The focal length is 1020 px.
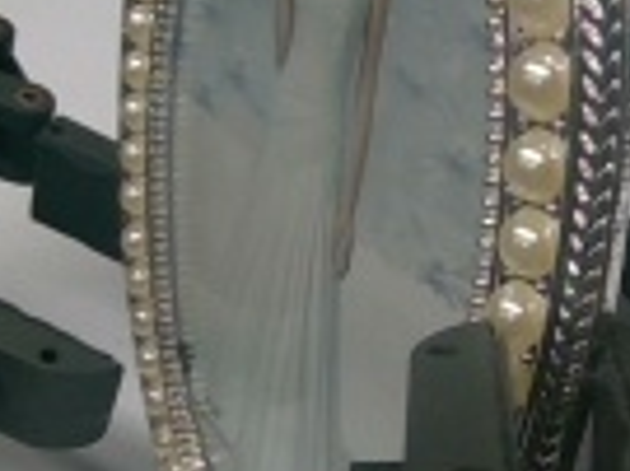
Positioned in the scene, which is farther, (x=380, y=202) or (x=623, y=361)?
(x=380, y=202)

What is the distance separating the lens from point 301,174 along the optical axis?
14.5 centimetres

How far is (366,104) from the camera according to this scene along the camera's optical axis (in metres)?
0.128

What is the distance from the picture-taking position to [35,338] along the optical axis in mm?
183

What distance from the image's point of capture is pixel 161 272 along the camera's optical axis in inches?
7.10

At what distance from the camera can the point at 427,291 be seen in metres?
0.121

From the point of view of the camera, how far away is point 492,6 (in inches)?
3.93

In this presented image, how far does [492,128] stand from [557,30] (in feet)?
0.039

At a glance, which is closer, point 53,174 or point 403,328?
point 403,328

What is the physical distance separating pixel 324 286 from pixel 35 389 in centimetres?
6.4

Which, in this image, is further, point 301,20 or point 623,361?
point 301,20

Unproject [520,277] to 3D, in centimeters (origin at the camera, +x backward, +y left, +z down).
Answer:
(-9.8, -2.0, 0.4)

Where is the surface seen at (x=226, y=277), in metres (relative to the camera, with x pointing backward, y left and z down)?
(-0.167, 0.014, 0.007)

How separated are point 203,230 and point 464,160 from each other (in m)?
0.070

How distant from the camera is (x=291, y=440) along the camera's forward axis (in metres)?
0.155

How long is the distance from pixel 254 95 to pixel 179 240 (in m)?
0.033

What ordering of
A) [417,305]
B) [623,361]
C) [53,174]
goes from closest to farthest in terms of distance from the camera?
[623,361]
[417,305]
[53,174]

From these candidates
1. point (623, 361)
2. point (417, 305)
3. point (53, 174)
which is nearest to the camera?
point (623, 361)

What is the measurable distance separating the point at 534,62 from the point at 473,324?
2.6cm

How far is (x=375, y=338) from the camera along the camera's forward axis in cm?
13.4

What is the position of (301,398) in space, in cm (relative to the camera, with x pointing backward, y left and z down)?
(-15.2, 0.2, 2.5)

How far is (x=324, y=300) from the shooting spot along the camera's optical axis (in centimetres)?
14.4
